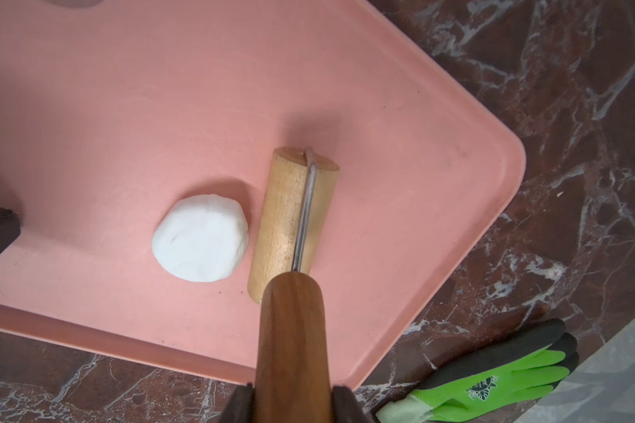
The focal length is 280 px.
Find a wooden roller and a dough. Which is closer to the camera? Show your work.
Wooden roller: at (275, 242), depth ≈ 16.4 cm
Dough: at (202, 232), depth ≈ 18.5 cm
Comparison: 16.4 < 18.5
Answer: wooden roller
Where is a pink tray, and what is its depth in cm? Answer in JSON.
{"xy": [72, 116], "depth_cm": 15.7}
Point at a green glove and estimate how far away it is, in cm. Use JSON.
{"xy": [514, 371], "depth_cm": 31.9}
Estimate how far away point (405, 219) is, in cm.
22.4
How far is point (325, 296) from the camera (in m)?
0.244
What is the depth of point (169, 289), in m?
0.216
